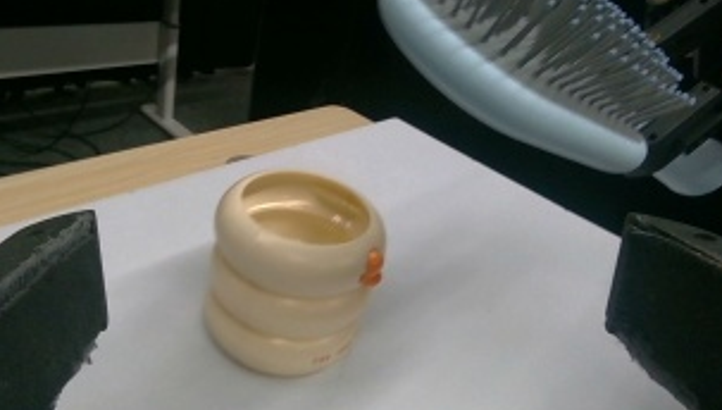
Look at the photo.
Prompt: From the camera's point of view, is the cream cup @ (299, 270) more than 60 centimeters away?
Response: no

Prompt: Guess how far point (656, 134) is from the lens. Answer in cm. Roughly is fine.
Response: approx. 21 centimeters

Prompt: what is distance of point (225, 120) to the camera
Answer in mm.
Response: approx. 2038 millimeters

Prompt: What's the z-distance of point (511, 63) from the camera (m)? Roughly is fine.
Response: approx. 0.14 meters

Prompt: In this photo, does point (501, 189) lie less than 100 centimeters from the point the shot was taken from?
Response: yes

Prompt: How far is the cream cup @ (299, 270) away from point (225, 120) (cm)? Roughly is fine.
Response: approx. 188 centimeters

